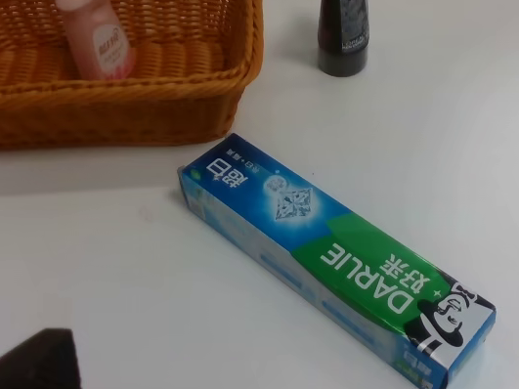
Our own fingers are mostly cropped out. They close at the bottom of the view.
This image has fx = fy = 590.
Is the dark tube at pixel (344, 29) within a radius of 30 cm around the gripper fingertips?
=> no
